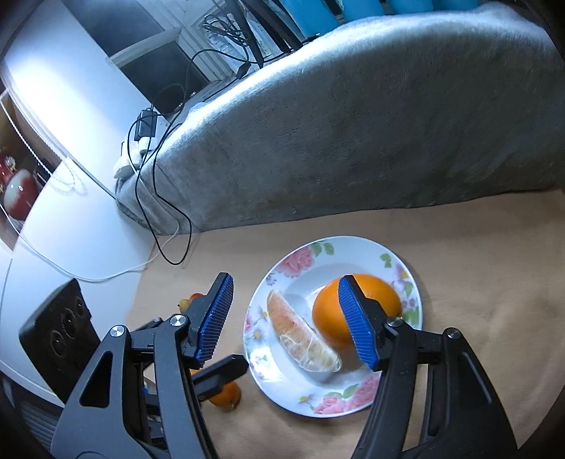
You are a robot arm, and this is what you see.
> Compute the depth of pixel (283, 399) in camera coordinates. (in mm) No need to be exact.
About 147 mm
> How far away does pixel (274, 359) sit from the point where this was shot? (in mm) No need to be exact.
About 191 mm
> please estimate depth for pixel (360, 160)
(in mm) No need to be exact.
About 191 mm
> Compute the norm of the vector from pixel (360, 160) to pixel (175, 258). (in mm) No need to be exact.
About 437 mm
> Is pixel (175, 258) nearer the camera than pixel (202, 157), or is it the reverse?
Pixel (202, 157)
